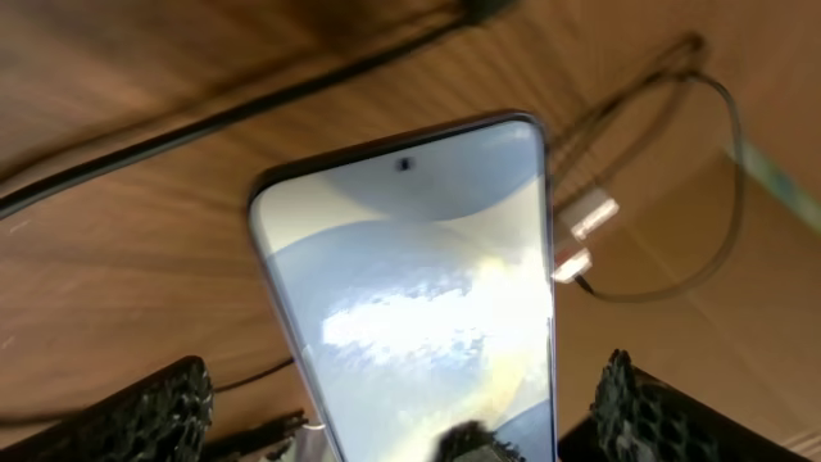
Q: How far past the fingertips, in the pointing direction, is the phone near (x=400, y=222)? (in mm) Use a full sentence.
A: Measured along the approach axis, the fingertips are short of the phone near (x=400, y=222) by 18 millimeters.
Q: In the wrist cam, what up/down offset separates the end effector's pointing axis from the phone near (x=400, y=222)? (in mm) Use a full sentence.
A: Aligning the fingers with the phone near (x=400, y=222), as seen in the wrist camera, takes a vertical move of 31 millimeters up.
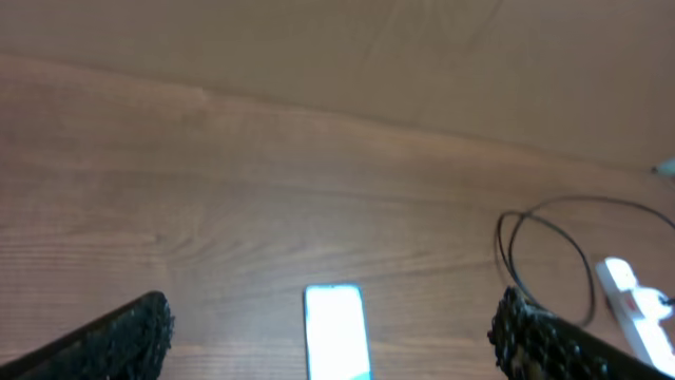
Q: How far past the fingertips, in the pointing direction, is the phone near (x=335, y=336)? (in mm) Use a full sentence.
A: Measured along the approach axis, the fingertips are short of the phone near (x=335, y=336) by 223 millimeters.
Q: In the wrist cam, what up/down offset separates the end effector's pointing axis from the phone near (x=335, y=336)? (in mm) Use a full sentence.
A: Aligning the fingers with the phone near (x=335, y=336), as seen in the wrist camera, takes a vertical move of 267 millimeters down.
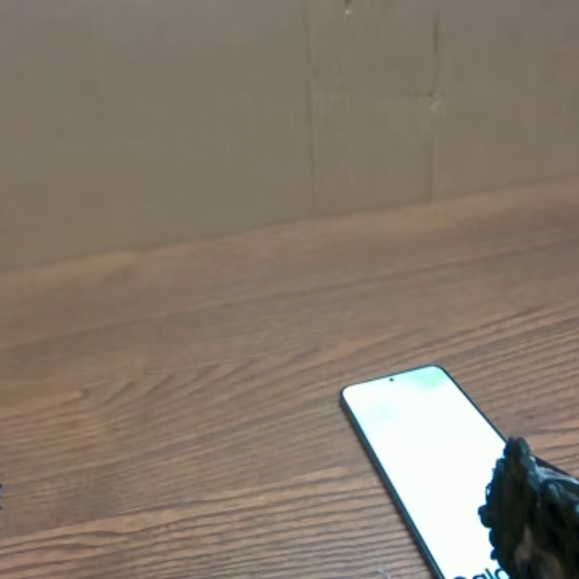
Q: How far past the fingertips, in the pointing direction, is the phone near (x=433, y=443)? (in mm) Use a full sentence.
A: Measured along the approach axis, the fingertips are short of the phone near (x=433, y=443) by 164 millimeters.
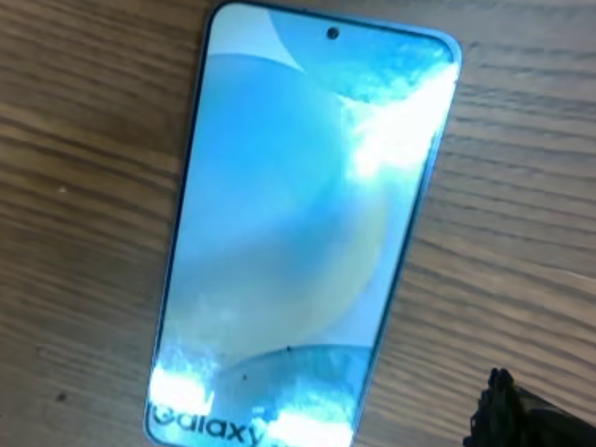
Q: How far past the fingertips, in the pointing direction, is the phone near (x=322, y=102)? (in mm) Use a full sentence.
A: Measured along the approach axis, the fingertips are short of the phone near (x=322, y=102) by 85 millimeters.
